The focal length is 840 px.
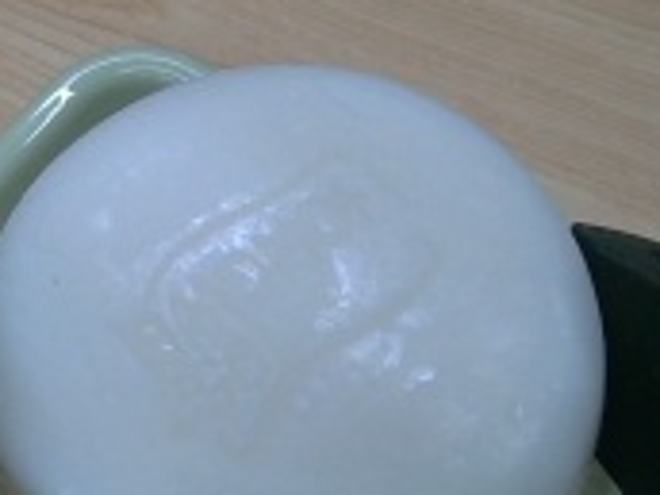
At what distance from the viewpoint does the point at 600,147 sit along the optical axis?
188 mm

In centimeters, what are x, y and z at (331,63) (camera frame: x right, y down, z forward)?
(0.0, -4.3, 19.7)

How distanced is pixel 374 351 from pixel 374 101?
26mm

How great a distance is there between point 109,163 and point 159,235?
0.010 m

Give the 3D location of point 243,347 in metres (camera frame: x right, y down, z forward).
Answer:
(-0.008, 0.008, 0.071)

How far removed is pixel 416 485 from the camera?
6.8 centimetres

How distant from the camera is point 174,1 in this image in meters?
0.205

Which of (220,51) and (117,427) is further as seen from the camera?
(220,51)

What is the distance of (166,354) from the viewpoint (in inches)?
2.78

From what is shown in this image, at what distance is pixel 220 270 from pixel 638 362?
0.043 metres

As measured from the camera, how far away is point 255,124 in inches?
3.15

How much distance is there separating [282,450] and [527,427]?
20 mm

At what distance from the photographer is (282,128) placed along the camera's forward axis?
0.262ft

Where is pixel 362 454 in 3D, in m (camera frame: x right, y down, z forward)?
(0.002, 0.017, 0.069)

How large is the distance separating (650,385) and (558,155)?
4.26 inches

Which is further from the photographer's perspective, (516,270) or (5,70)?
(5,70)

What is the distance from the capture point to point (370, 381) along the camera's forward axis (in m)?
0.071

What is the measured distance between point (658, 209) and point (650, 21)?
5.2cm

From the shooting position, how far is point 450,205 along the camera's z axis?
78mm

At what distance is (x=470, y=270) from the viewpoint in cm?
7.6

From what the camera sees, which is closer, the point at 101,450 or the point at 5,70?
the point at 101,450
